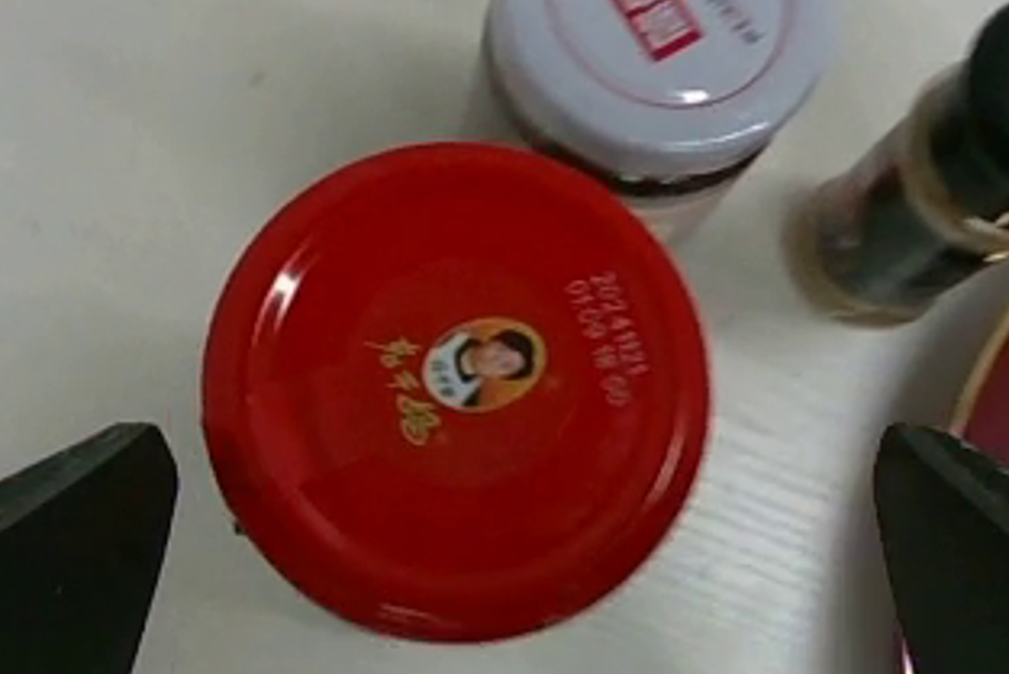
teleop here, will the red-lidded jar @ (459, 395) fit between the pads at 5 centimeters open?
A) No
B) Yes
A

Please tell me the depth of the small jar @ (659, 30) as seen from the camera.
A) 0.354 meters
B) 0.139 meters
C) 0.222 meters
C

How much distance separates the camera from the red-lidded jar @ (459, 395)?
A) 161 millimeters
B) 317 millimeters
A

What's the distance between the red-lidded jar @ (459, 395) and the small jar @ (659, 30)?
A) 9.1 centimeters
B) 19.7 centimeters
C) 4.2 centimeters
A

